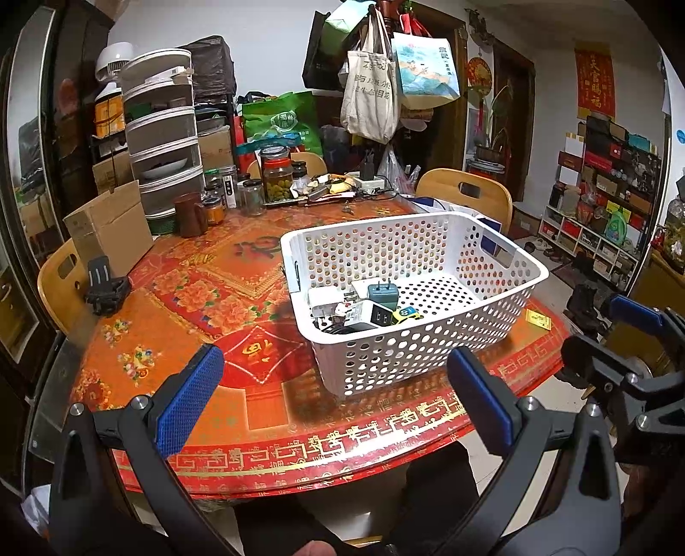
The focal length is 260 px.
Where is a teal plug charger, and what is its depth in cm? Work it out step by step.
Pixel: (382, 291)
Edges: (367, 296), (399, 296)
Size in the image = 399 − 367 = 32 px
Physical size ≈ 4.5 cm
Distance = focal length × physical size / size in the image = 260 × 4.5 / 32 = 36.6 cm
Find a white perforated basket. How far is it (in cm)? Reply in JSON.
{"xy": [505, 299], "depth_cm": 23.4}
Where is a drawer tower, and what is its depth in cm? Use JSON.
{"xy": [161, 140], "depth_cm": 57.9}
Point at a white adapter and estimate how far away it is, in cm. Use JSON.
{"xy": [370, 315], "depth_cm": 30.6}
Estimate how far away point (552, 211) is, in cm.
213.1
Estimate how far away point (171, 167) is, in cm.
66.7
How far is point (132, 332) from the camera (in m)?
0.362
